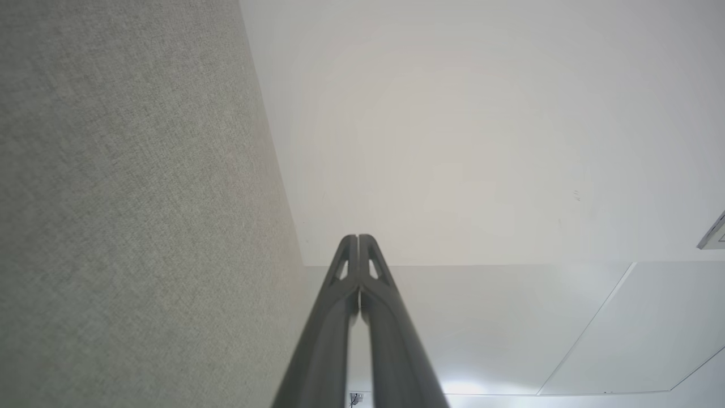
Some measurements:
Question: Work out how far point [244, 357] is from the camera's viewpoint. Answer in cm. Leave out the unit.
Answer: 27

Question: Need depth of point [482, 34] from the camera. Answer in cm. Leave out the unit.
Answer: 48

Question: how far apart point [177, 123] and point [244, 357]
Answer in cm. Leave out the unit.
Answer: 22

